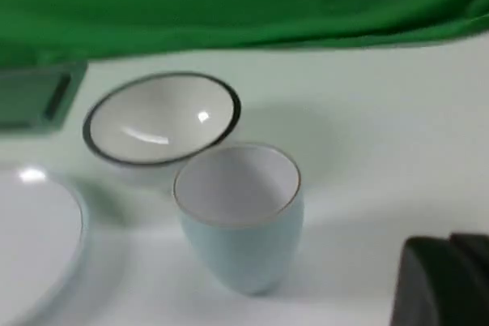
Input: With the gripper opened to 14 cm, will the cup at (236, 184) fit between the fingers?
Output: Yes
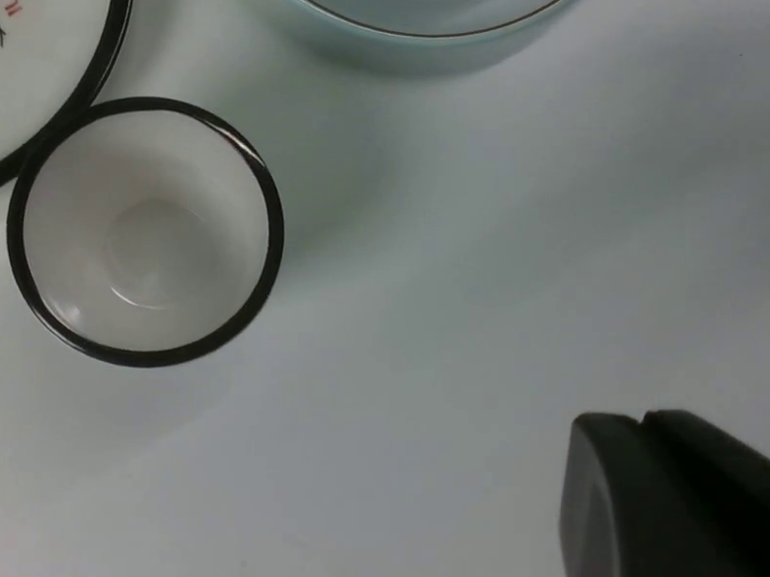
Input: With the gripper opened to 19 cm, will the black-rimmed cup at (144, 206) fit between the fingers?
Output: Yes
